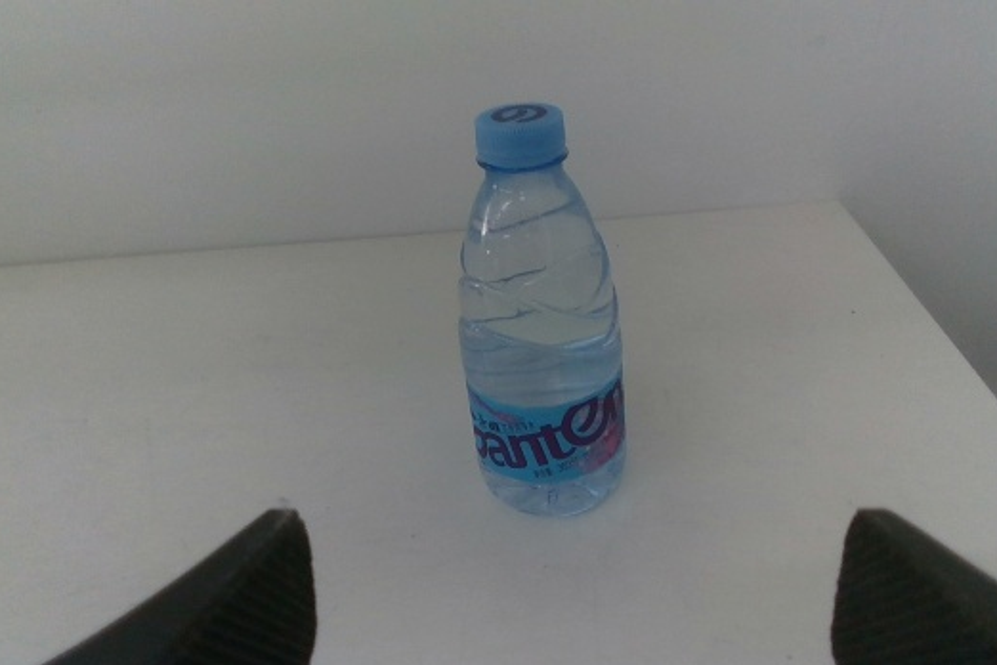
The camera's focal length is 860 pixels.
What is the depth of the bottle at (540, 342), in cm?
34.5
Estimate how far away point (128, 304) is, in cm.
57.2
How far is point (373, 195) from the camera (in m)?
0.629
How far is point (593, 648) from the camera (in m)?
0.307
